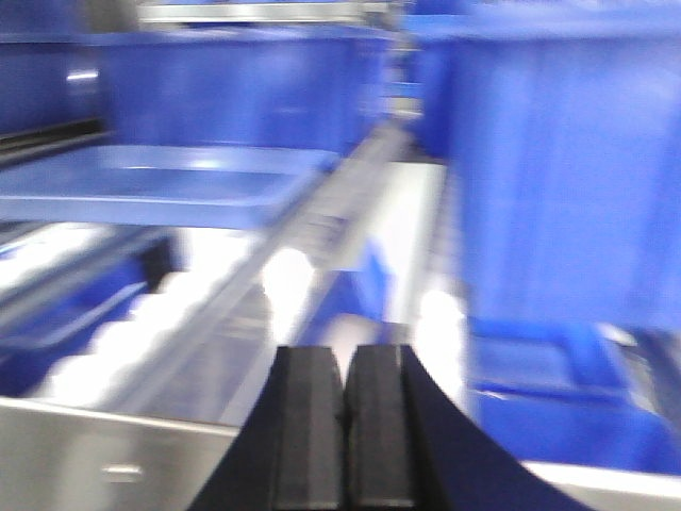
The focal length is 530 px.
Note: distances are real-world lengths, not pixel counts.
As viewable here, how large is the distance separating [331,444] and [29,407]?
0.558 ft

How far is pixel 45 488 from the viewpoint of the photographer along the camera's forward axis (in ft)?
0.666

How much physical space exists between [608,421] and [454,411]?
873mm

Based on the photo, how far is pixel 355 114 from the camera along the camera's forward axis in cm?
71.5

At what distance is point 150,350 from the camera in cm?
28.1

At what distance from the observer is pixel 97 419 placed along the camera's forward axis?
20.1 centimetres

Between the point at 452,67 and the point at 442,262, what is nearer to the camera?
the point at 442,262

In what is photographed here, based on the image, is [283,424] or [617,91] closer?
[283,424]

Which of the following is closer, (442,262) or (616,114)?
(616,114)

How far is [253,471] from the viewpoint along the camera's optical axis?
0.247 ft

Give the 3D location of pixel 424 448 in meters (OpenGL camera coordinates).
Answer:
(0.012, -0.031, -0.078)

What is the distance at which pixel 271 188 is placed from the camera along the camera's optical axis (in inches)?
23.19

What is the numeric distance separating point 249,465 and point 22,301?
0.370m

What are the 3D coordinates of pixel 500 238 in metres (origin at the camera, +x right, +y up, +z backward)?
(0.087, 0.000, -0.285)

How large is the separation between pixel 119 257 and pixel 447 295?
30.9 cm

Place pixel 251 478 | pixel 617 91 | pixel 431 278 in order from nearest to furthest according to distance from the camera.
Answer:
pixel 251 478
pixel 617 91
pixel 431 278

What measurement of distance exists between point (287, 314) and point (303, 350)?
20.7 cm

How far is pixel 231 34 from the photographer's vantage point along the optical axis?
0.642 m

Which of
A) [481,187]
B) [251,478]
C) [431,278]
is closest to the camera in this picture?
[251,478]

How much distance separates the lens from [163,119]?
2.247 feet

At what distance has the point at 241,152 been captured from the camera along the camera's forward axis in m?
0.665

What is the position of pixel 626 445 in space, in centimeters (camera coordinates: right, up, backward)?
(44.0, -31.8, -81.7)

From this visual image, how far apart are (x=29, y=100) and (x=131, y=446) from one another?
2.634ft
